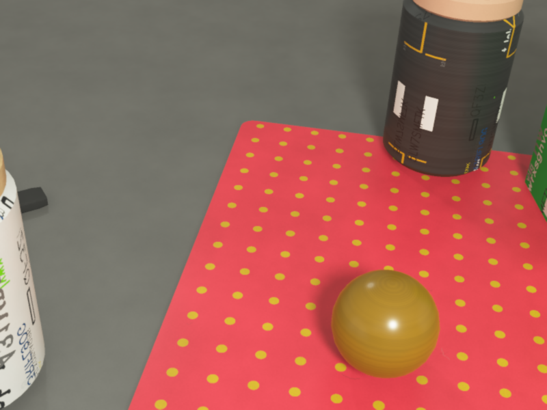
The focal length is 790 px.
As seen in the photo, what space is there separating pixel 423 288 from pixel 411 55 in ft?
0.65

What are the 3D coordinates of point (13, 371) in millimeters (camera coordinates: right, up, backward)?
(-127, -82, -385)

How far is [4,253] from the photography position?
1.151ft

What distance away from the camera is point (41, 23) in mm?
774

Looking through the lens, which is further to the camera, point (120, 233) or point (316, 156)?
point (316, 156)

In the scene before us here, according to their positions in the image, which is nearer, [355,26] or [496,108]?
[496,108]

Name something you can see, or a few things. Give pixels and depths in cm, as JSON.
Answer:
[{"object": "ball", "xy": [385, 324], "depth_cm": 38.7}]

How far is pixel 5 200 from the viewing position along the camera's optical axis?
0.35 metres

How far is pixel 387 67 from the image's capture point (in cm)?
73.2

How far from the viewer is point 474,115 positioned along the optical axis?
1.794 ft

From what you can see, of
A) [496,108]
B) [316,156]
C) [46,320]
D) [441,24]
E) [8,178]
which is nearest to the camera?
[8,178]

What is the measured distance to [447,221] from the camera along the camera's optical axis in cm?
53.8

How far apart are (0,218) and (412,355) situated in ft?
0.68

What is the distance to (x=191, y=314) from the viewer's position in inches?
17.87

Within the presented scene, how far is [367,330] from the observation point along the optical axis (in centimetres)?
39.0

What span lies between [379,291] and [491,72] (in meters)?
0.21

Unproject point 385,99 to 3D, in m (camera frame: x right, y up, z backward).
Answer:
(0.097, 0.092, -0.681)

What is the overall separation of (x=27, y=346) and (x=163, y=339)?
0.08 metres
